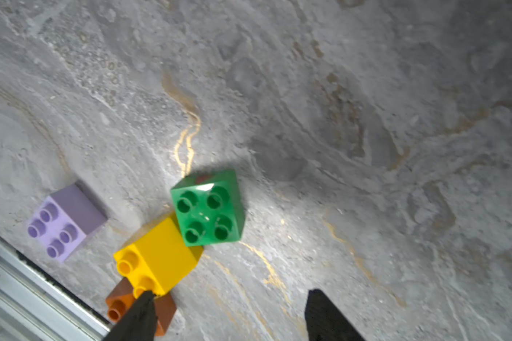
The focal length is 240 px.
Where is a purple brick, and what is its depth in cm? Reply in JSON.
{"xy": [66, 220], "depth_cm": 14.4}
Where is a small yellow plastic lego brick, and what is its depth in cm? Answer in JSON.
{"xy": [155, 260], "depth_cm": 13.2}
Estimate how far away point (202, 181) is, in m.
0.127
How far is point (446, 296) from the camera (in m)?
0.131
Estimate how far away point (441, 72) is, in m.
0.106
